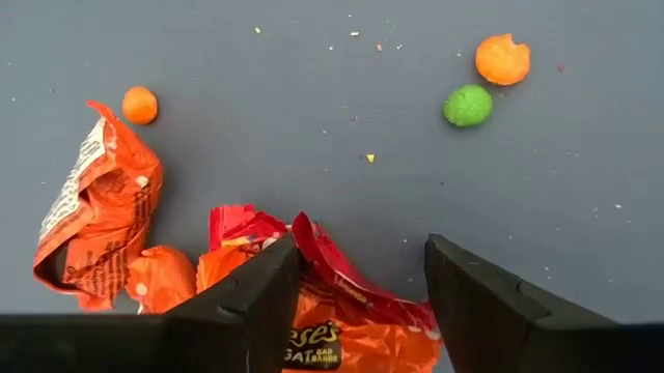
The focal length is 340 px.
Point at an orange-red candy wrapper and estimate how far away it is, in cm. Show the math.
Location: (95, 223)
Endpoints: (70, 293), (132, 131)
Size in the image = √((132 − 70)² + (293 − 131)²) = 173 px
Actual size ≈ 6.2 cm
Distance from the camera = focal length × actual size ÷ size in the image = 340 × 6.2 ÷ 173 = 12.2 cm
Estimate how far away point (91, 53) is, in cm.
14.0
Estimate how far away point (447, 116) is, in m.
0.108
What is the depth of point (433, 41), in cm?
11.1
